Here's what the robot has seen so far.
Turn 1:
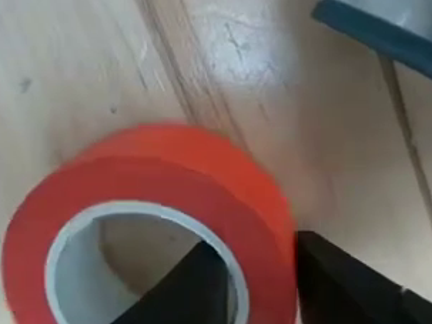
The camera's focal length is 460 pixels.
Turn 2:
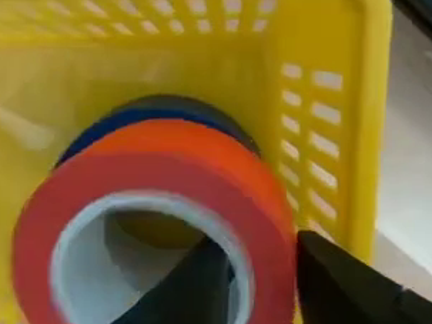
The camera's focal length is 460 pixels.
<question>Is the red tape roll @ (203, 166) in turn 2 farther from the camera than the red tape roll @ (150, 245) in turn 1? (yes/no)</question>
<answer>no</answer>
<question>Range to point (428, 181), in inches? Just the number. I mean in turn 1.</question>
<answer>4</answer>
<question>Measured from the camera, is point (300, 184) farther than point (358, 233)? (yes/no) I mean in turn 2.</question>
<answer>yes</answer>
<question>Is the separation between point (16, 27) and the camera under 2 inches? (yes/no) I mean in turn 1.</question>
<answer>no</answer>
